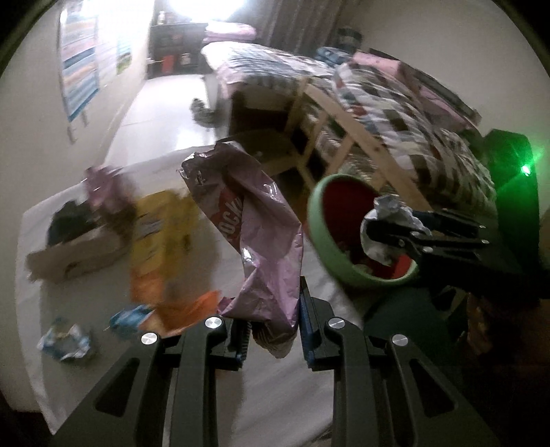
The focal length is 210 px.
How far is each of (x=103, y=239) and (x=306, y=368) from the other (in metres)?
0.310

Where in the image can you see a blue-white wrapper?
[67,340]

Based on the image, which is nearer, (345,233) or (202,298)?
(202,298)

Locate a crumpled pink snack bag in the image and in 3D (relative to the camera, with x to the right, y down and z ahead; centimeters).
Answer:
(254,220), at (-1.1, -0.6, 11.5)

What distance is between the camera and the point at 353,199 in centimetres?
45.0

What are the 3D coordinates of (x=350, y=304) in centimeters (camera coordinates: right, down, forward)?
(11.2, 10.9, 29.1)

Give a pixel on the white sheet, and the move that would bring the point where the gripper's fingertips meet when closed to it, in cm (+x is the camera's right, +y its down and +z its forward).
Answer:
(275, 389), offset (0.0, 15.3, 7.2)

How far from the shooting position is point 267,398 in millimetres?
193

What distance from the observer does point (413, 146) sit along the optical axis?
524 mm

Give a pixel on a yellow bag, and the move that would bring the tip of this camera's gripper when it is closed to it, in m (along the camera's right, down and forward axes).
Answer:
(165,223), offset (-0.119, -0.044, 0.076)

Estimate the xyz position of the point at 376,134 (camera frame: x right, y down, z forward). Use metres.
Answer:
(0.335, -0.325, 0.594)

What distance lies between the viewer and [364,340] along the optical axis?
0.216 feet

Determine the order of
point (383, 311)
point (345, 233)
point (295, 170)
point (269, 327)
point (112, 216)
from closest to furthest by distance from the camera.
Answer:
point (269, 327)
point (112, 216)
point (383, 311)
point (345, 233)
point (295, 170)

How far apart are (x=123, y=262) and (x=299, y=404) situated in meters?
0.296

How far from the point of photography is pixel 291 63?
3.818ft

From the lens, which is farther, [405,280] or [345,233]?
[345,233]

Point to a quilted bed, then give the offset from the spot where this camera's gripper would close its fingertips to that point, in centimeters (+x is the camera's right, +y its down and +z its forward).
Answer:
(412, 110), offset (51.1, -48.9, 44.2)

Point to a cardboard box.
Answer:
(75, 254)

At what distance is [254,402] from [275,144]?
92.1 centimetres

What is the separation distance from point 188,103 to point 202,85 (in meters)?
0.513

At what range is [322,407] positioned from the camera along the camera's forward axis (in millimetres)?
196

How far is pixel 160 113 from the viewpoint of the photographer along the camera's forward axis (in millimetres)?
1243

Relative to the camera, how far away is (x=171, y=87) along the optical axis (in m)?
1.565
